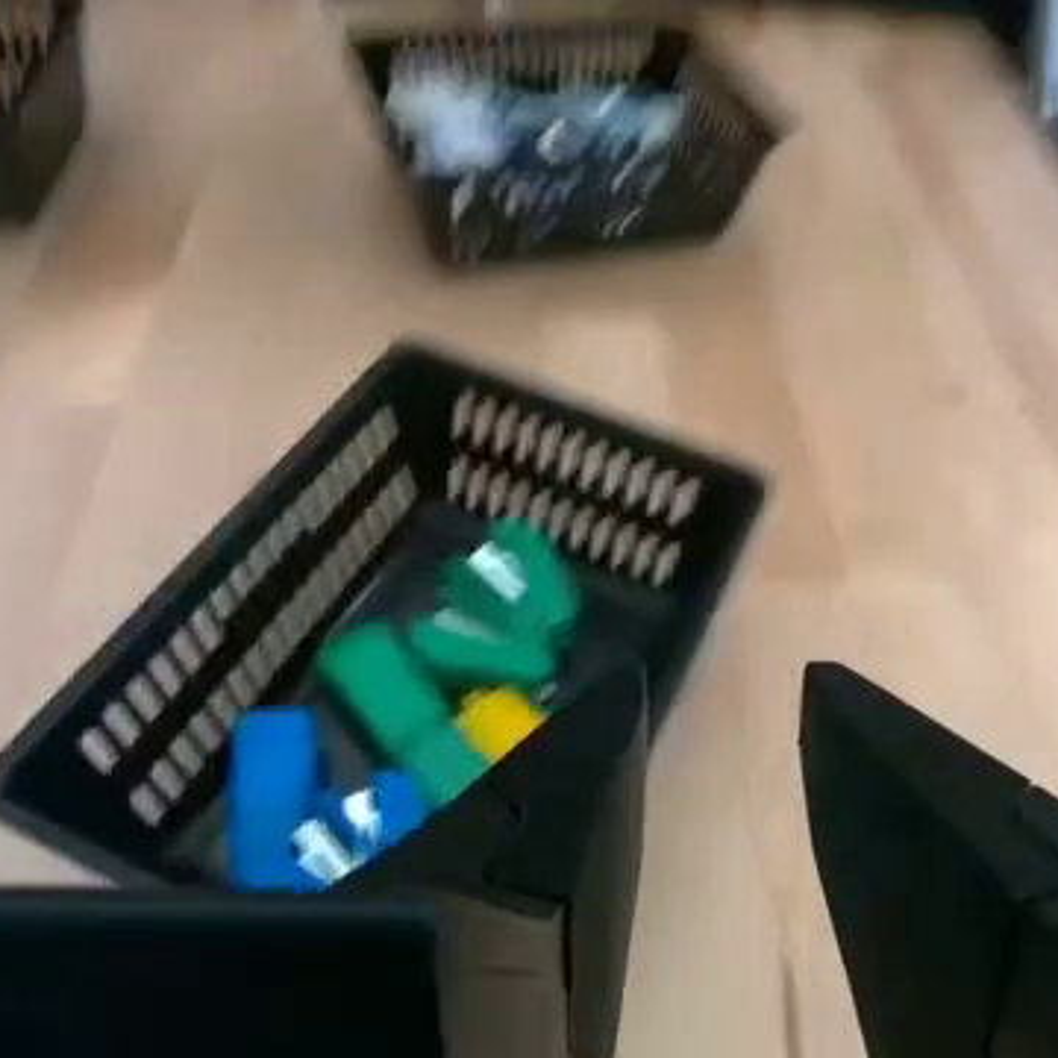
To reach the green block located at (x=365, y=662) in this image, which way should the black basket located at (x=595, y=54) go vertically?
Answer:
Down
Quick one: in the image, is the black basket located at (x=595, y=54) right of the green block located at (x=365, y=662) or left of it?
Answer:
Right
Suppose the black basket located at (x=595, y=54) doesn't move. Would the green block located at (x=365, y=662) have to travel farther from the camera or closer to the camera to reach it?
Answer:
Farther
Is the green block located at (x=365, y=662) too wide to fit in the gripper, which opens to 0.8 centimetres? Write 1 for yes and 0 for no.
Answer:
1
